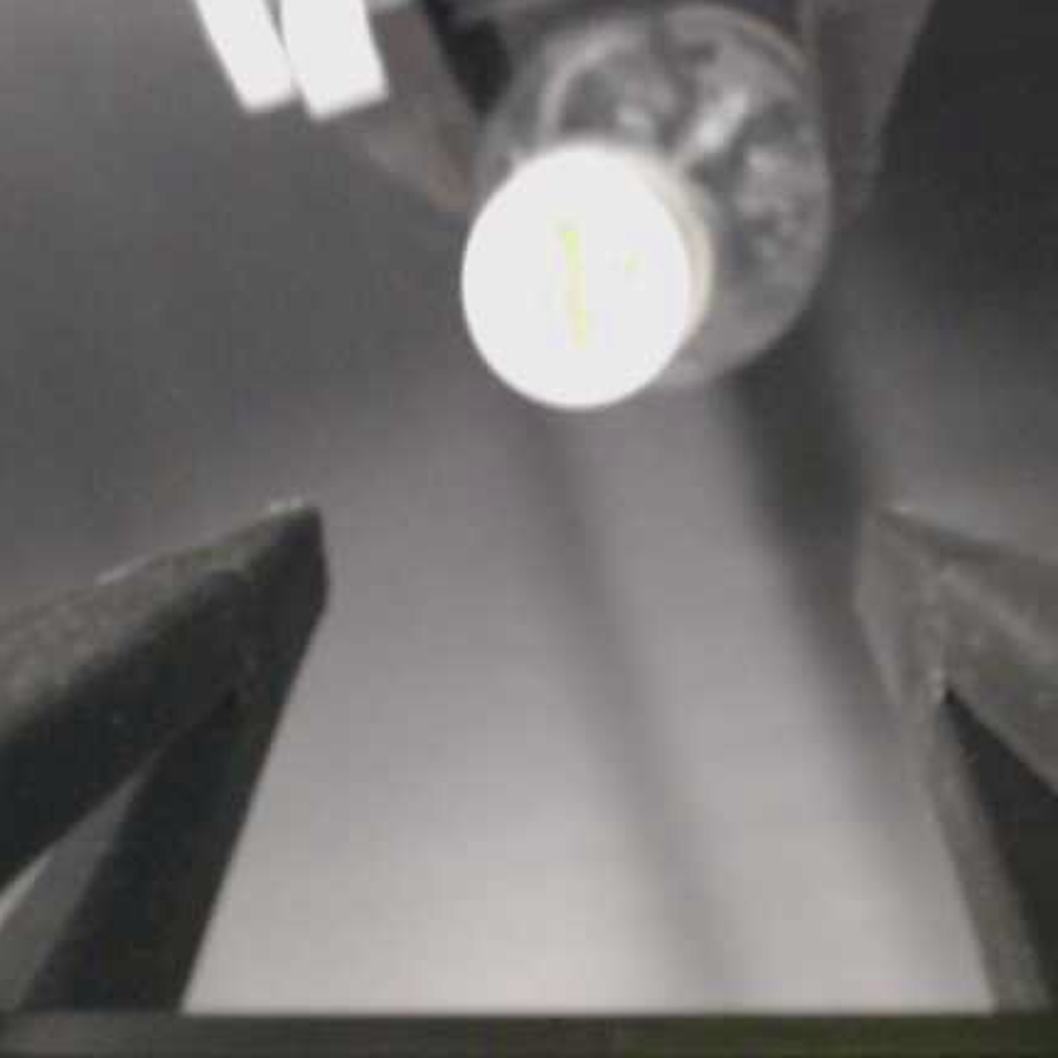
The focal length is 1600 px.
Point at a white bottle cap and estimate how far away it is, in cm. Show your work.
Position in the image: (589, 252)
Edge pixels: (586, 143), (586, 407)
Apparent size = 407 - 143 = 264 px
True size ~ 3.5 cm
Distance from the camera = focal length * true size / apparent size = 1600 * 3.5 / 264 = 21.2 cm
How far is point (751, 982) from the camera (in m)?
0.47
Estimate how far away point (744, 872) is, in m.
0.46
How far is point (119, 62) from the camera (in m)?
0.42
